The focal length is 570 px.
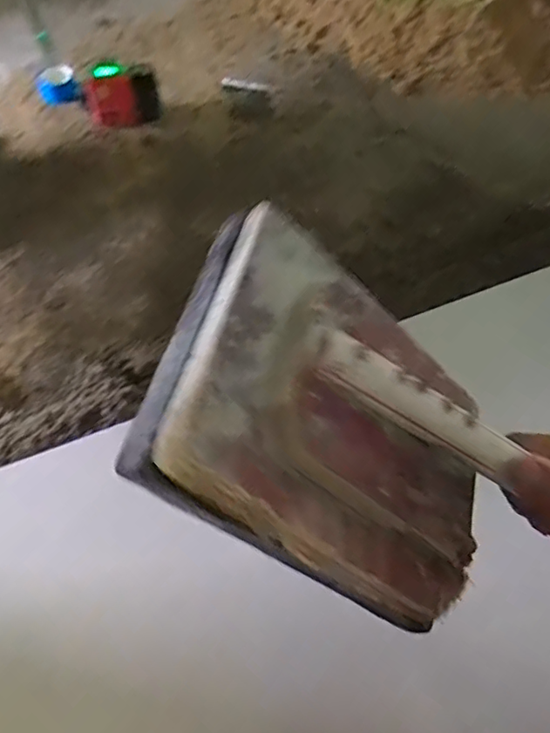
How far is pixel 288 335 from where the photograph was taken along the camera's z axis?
276 mm

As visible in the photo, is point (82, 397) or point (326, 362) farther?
point (82, 397)

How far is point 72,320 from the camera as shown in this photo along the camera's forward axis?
2.893 ft

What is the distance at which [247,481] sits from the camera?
24.6 centimetres

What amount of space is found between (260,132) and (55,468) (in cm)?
76.2

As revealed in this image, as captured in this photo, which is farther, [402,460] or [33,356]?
[33,356]

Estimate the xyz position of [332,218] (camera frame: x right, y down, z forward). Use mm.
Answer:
(111, -286, 1095)

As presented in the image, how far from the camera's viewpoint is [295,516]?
25.9 cm

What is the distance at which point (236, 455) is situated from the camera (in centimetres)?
24.5

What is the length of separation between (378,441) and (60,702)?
668mm

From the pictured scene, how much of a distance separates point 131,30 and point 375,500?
1387 mm

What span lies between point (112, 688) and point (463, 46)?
1.323 metres

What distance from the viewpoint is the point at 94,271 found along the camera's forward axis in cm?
95.4

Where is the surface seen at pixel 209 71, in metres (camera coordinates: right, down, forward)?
(-0.139, -0.626, 1.206)

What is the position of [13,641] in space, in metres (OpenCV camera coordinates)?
(-0.326, 0.343, 0.708)

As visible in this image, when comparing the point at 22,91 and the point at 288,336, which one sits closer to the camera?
the point at 288,336

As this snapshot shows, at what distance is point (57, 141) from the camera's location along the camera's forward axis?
1.067 meters

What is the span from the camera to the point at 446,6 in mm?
1160

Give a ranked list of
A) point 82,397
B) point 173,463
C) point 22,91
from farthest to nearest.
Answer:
point 22,91
point 82,397
point 173,463

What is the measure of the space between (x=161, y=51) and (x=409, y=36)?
55.8cm

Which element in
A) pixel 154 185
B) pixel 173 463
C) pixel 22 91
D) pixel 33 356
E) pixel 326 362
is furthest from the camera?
pixel 22 91

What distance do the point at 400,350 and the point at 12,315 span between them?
0.755 meters

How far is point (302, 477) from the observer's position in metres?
0.267
